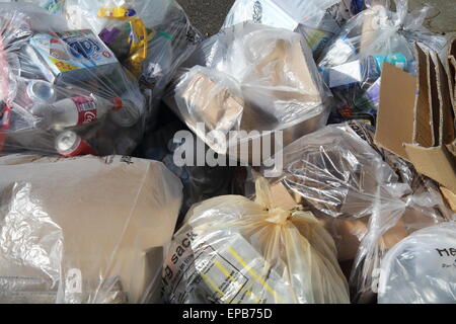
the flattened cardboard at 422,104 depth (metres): 1.61
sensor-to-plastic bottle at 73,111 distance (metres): 1.58
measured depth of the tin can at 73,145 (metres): 1.60
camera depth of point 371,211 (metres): 1.60
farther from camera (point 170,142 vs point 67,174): point 170,142
